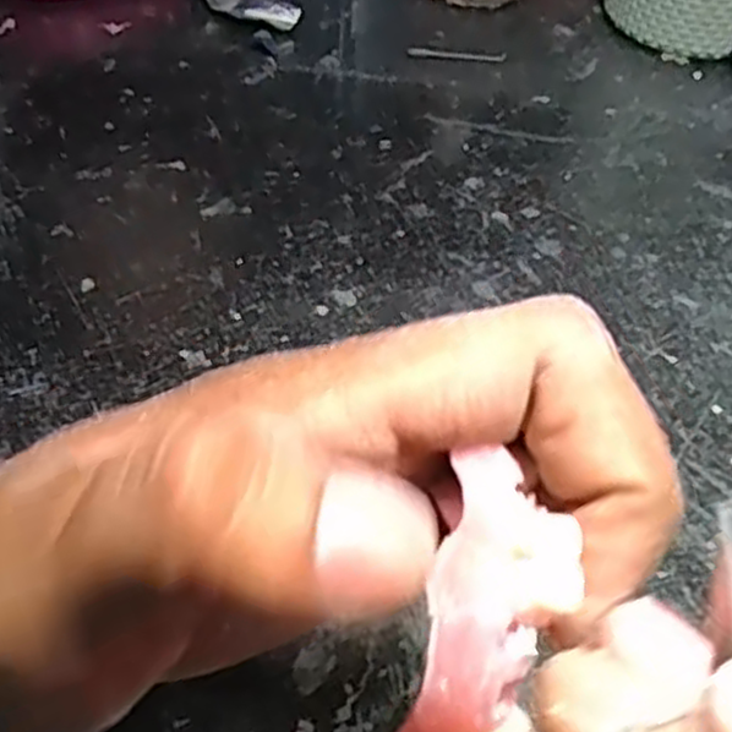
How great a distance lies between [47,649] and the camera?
113 mm

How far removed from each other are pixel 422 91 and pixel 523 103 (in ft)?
0.159

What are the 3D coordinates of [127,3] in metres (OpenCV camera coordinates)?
(-0.128, -0.195, 0.472)

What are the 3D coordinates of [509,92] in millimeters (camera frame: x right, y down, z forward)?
(70, -133, 438)

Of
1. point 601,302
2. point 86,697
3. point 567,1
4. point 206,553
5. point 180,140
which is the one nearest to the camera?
point 206,553

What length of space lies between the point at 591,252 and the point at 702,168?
8.6 cm

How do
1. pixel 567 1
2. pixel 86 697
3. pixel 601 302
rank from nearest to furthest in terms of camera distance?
pixel 86 697, pixel 601 302, pixel 567 1

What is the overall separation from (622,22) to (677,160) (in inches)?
4.29

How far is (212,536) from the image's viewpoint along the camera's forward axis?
0.100 metres

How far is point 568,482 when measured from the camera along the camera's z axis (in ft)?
0.426

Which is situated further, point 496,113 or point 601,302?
point 496,113

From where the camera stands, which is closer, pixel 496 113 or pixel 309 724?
pixel 309 724

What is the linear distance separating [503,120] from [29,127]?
0.216 metres

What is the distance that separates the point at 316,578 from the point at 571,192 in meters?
0.313

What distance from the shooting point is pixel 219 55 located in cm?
44.4

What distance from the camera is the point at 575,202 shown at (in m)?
0.385

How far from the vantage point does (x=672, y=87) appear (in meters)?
0.454

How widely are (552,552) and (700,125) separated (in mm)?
362

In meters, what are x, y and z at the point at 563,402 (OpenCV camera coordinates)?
(0.027, 0.005, 0.127)

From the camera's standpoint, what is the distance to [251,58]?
0.441 meters

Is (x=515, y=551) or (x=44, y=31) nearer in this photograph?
(x=515, y=551)

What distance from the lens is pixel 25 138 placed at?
38.8cm

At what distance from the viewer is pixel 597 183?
15.55 inches
